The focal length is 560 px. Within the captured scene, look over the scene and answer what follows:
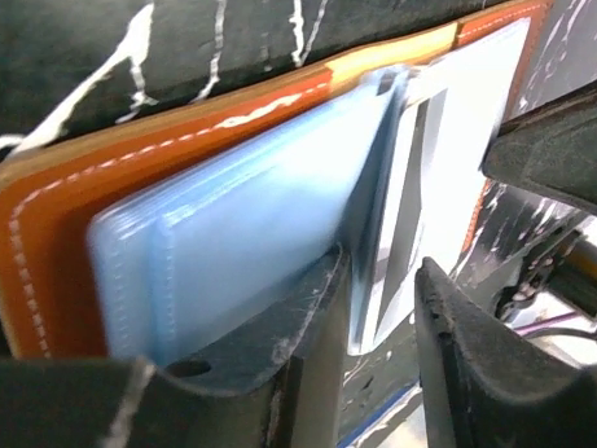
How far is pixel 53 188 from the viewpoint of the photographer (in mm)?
74

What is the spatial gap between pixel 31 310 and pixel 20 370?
5.0 centimetres

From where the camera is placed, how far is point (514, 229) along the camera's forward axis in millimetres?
324

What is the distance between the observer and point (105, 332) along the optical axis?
95 millimetres

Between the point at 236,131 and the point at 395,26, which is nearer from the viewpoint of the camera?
the point at 236,131

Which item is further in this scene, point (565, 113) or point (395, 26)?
point (565, 113)

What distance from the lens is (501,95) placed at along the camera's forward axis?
15.4cm

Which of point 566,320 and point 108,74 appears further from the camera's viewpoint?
point 566,320

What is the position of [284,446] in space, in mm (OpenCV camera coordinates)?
(-1, 26, 69)

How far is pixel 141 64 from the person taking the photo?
7.7cm

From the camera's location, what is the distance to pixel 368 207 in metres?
0.131

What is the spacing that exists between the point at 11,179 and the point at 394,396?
291 mm

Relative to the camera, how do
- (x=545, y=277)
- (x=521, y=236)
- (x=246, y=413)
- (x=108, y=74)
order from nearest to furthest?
1. (x=246, y=413)
2. (x=108, y=74)
3. (x=521, y=236)
4. (x=545, y=277)

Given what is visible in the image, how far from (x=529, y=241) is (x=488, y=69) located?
28.3cm

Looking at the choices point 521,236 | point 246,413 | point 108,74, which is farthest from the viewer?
point 521,236

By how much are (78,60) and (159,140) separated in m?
0.015

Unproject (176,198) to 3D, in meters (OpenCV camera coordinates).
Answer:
(-0.016, -0.004, 0.081)

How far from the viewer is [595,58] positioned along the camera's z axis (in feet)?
0.791

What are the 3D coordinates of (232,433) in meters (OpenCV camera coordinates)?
(-0.005, 0.018, 0.051)

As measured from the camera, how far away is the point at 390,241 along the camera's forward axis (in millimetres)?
140

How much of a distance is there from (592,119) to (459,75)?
0.052 meters

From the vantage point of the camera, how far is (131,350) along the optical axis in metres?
0.090

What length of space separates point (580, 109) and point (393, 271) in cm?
7.1
